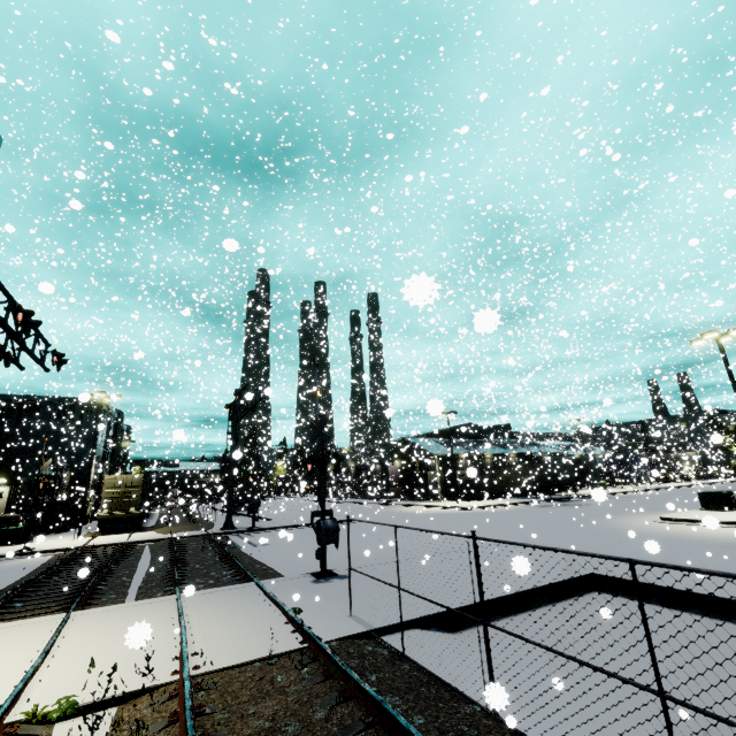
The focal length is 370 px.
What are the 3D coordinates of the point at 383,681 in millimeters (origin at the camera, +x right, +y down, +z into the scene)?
(226, 4567, 5363)

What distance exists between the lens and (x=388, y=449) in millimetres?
53469

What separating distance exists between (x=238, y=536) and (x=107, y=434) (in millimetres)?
48956

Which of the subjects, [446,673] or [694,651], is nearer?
[446,673]

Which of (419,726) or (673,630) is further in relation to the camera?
(673,630)

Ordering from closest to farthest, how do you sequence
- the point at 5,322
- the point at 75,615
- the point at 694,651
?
1. the point at 694,651
2. the point at 75,615
3. the point at 5,322

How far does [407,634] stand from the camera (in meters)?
7.35

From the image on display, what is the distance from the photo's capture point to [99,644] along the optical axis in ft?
23.5

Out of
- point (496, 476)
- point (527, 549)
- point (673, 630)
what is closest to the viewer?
point (673, 630)

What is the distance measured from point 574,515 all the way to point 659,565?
27.2m

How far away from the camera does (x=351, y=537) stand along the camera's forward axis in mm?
21094

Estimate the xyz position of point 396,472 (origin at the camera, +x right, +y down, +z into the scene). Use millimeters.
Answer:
(4063, 15007, 53062)

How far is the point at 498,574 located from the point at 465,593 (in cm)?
221

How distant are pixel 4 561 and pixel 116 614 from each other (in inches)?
651

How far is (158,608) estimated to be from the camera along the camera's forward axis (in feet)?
30.1

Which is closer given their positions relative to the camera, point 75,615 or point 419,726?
point 419,726

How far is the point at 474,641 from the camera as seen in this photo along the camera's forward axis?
7605 millimetres

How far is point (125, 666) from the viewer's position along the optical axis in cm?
620

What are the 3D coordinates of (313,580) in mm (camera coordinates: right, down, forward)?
(-1655, 6428, 11148)

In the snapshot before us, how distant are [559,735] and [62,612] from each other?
1154 cm

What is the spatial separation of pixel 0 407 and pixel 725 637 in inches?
2635

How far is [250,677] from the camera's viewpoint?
5.73 metres

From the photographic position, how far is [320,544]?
11.5 meters
